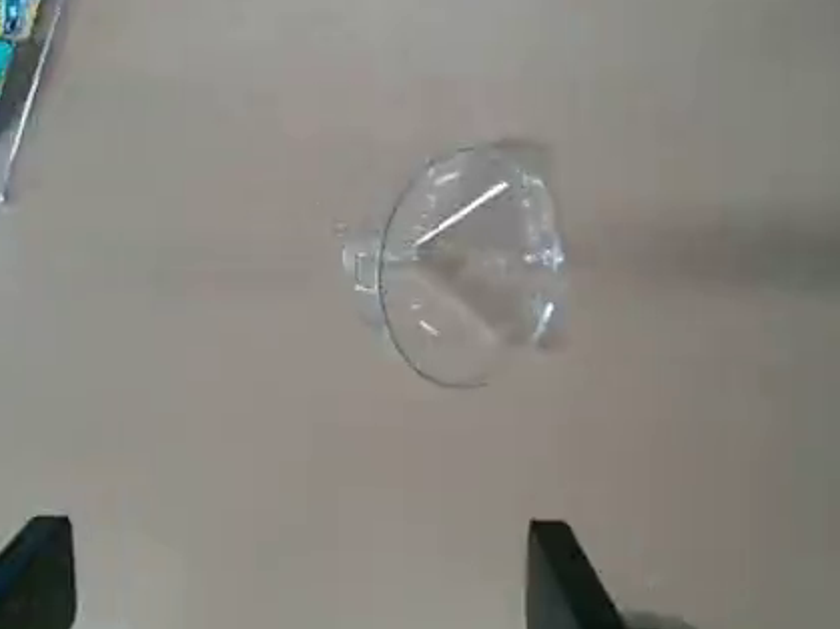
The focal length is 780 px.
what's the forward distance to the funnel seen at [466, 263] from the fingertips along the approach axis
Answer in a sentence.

The remaining forward travel before the fingers are even with the funnel seen at [466, 263] is 10.6 inches.

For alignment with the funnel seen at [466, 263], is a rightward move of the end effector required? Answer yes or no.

Yes

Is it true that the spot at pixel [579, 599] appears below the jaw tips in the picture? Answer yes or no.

Yes.

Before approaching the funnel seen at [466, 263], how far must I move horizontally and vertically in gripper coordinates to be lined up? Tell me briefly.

You'd move 2.7 inches right and 1.0 inches up.

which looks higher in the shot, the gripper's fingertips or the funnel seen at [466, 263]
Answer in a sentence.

The funnel seen at [466, 263] is higher in the shot.

